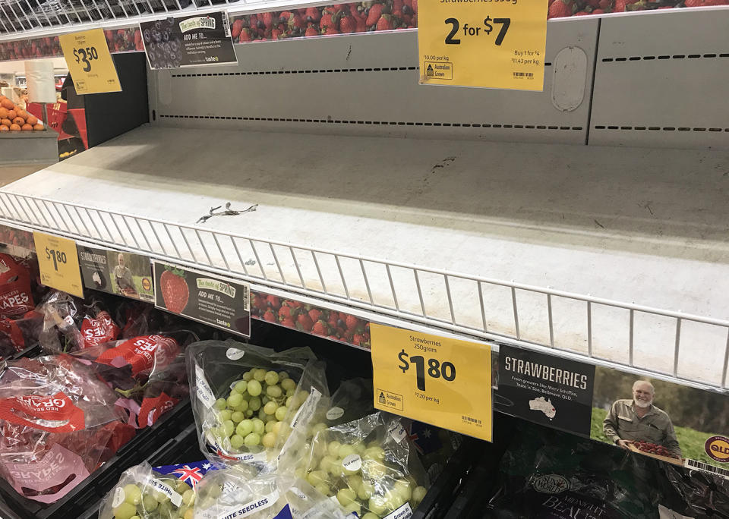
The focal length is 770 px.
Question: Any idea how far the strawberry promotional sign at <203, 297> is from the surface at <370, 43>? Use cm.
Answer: My estimate is 54.9 cm.

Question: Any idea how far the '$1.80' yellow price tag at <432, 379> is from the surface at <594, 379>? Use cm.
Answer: My estimate is 17.9 cm.

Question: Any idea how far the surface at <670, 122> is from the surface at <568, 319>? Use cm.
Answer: My estimate is 43.5 cm.

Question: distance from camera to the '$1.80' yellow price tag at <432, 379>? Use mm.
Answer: Looks like 841 mm.

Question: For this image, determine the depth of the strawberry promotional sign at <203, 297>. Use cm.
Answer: Maybe 102.0 cm.

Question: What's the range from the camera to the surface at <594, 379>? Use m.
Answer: Approximately 0.740 m.

